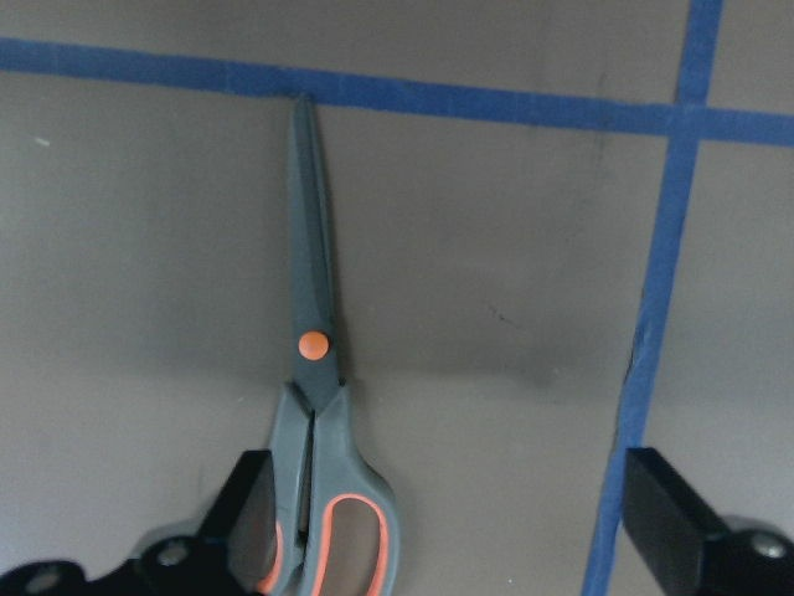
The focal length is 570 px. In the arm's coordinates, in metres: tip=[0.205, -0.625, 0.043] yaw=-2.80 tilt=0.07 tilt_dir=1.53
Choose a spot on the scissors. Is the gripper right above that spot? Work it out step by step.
Scissors: at (313, 443)
Going straight down, the gripper lands at: (437, 431)
Offset right in the image ≈ -0.044 m
Offset up in the image ≈ -0.001 m
Image right, in the arm's axes = (cos(yaw), sin(yaw)) = (cos(-2.80), sin(-2.80)) = (-0.942, -0.335)
Image up, in the arm's axes = (-sin(yaw), cos(yaw)) = (0.335, -0.942)
Move = offset right × image right + offset up × image up = -0.044 × (-0.942, -0.335) + (-0.001) × (0.335, -0.942) = (0.041, 0.016) m
Goal = tip + move = (0.205, -0.625) + (0.041, 0.016) = (0.246, -0.609) m
Length of the move = √(0.041² + 0.016²) = 0.044 m
Lined up (within 0.02 m)? 0.044 ≥ 0.02, so no
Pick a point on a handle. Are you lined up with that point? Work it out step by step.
Handle: at (343, 477)
Going straight down, the gripper lands at: (437, 431)
Offset right in the image ≈ -0.033 m
Offset up in the image ≈ -0.014 m
Image right, in the arm's axes = (cos(yaw), sin(yaw)) = (cos(-2.80), sin(-2.80)) = (-0.942, -0.335)
Image up, in the arm's axes = (-sin(yaw), cos(yaw)) = (0.335, -0.942)
Move = offset right × image right + offset up × image up = -0.033 × (-0.942, -0.335) + (-0.014) × (0.335, -0.942) = (0.026, 0.024) m
Goal = tip + move = (0.205, -0.625) + (0.026, 0.024) = (0.231, -0.601) m
Length of the move = √(0.026² + 0.024²) = 0.035 m
Lined up (within 0.02 m)? 0.035 ≥ 0.02, so no
